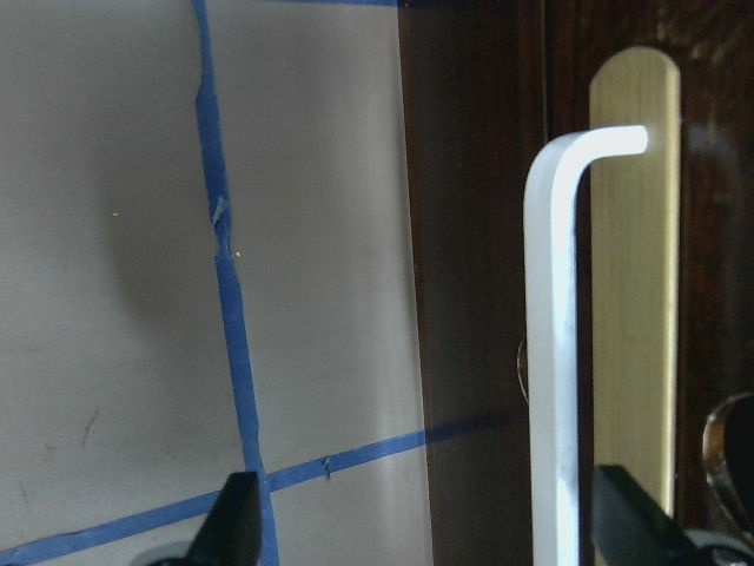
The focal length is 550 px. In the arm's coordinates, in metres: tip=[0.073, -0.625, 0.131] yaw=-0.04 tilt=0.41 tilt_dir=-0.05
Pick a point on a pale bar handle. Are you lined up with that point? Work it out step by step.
Pale bar handle: pixel (554, 354)
Going straight down, the gripper lands at: (301, 369)
Offset right in the image ~ 0.030 m
Offset up in the image ~ 0.039 m
Image right, in the arm's axes = (cos(yaw), sin(yaw)) = (cos(-0.04), sin(-0.04)) = (0.999, -0.040)
Image up, in the arm's axes = (-sin(yaw), cos(yaw)) = (0.040, 0.999)
Move = offset right * image right + offset up * image up = 0.030 * (0.999, -0.040) + 0.039 * (0.040, 0.999) = (0.032, 0.038) m
Goal = tip + move = (0.073, -0.625) + (0.032, 0.038) = (0.105, -0.587) m
Length of the move = sqrt(0.032**2 + 0.038**2) = 0.050 m
Lined up (within 0.02 m)? 0.050 >= 0.02, so no
